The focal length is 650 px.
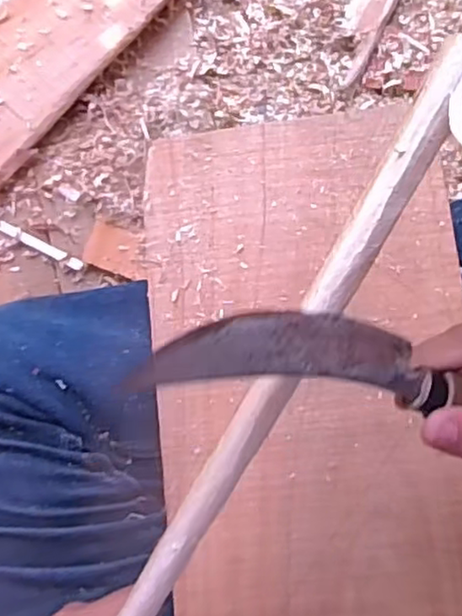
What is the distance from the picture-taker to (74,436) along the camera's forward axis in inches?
16.29

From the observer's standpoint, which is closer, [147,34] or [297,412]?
[297,412]

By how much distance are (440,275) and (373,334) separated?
7.58 inches

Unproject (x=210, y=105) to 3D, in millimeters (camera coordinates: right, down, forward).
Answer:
(-20, -192, 598)

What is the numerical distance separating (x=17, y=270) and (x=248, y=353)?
0.474 meters

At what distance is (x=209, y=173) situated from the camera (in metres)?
0.424

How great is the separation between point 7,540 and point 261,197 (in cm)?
26.0

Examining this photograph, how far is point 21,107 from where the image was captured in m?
0.604

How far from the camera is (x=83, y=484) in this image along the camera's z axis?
41.1 cm

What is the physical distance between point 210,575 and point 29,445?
134 millimetres

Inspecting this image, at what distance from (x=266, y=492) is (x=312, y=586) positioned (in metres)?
0.060

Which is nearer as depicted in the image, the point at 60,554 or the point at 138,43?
the point at 60,554

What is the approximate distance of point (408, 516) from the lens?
40.0cm

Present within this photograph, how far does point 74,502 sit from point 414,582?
0.681 ft

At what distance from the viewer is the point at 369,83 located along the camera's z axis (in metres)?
0.583

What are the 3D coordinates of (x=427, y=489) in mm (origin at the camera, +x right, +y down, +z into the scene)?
(120, 109, 399)

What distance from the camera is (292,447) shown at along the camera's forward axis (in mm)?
411

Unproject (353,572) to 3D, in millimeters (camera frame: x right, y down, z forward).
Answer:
(74, 157, 403)

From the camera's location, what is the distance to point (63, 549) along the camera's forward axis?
424mm

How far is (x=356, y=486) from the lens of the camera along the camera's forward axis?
1.324 ft
